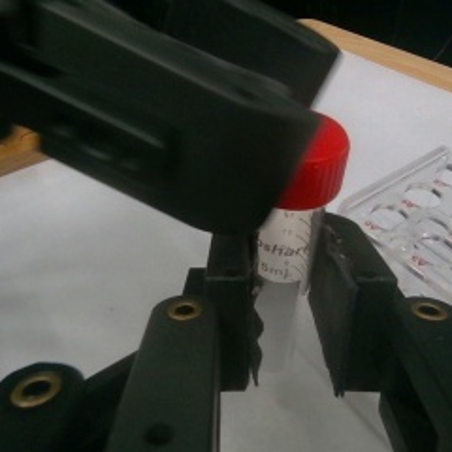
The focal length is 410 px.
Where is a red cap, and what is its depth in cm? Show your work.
Pixel: (317, 183)
Endpoints: (302, 210), (342, 127)
Size in the image = sqrt((342 - 302)**2 + (210 - 127)**2) = 92 px
True size ~ 1.6 cm
Distance from the camera = focal length * true size / size in the image = 410 * 1.6 / 92 = 7.1 cm
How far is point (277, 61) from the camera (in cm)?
9.8
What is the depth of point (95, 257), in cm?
26.3
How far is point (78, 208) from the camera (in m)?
0.299
